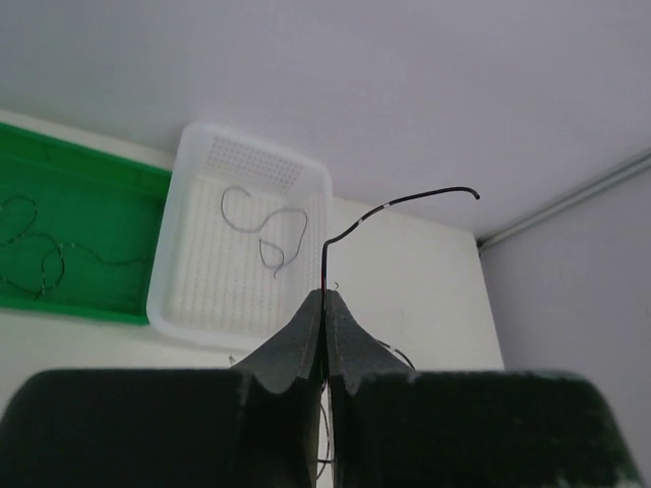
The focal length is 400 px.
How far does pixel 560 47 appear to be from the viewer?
0.544 metres

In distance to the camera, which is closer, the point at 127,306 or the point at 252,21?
the point at 252,21

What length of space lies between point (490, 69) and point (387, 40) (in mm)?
170

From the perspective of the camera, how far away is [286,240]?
2.468 ft

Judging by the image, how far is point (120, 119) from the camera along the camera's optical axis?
640 millimetres

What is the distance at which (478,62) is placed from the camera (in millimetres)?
564

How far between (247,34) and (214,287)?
374 mm

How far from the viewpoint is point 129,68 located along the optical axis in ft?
1.815

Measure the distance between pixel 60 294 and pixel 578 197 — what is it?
1019 mm

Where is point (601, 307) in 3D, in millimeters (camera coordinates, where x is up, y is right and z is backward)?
(-116, 602, -819)

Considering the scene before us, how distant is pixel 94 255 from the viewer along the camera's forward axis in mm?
591

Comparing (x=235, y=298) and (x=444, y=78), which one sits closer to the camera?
(x=444, y=78)

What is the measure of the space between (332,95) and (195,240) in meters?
0.322

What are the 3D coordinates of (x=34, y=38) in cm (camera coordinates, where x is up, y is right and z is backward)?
(27.0, -35.2, -50.7)

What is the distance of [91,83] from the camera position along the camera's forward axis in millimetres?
574

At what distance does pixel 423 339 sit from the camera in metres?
0.833

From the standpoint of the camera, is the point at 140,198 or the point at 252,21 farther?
the point at 140,198

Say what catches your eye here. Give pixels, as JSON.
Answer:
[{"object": "thin black cable", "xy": [400, 199]}]
